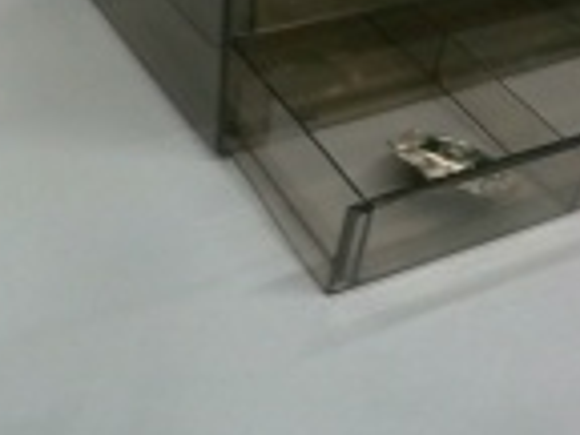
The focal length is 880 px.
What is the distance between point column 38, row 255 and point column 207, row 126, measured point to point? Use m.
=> The distance is about 0.063 m.
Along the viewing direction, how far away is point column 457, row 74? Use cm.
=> Looks like 28.9 cm.
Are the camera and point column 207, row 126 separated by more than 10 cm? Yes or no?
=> Yes
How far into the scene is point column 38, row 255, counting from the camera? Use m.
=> That's 0.220 m.
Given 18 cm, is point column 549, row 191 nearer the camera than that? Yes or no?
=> No
